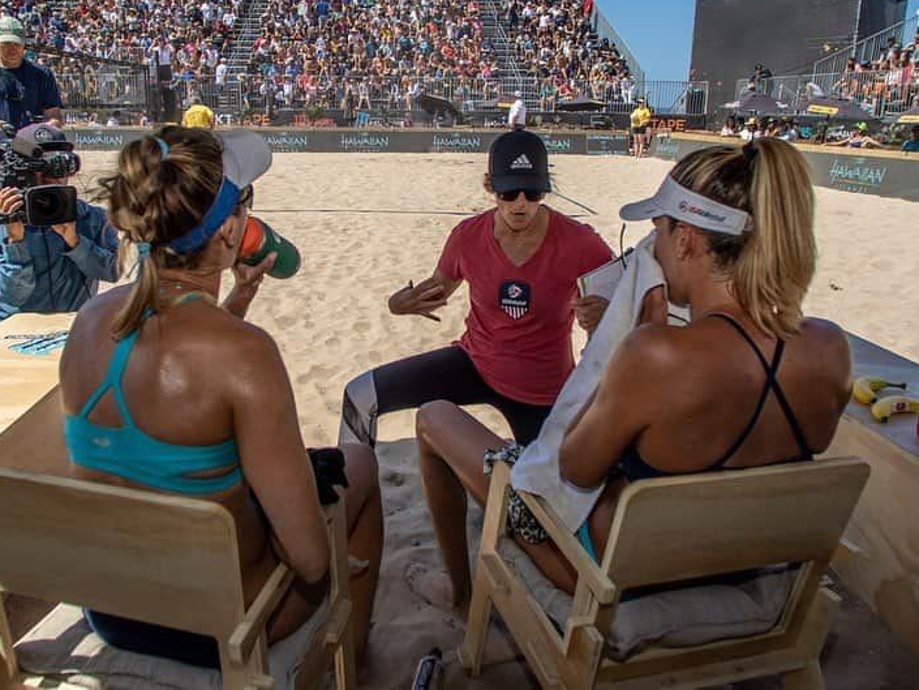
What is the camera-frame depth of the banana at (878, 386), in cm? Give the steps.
Edge pixels: (852, 388), (905, 388)
Physical size across the line of sight ≈ 18.5 cm
Size in pixels = 905 - 852 = 53 px
Focal length ≈ 710 px
Distance = focal length × physical size / size in pixels = 710 × 18.5 / 53 = 247.8 cm
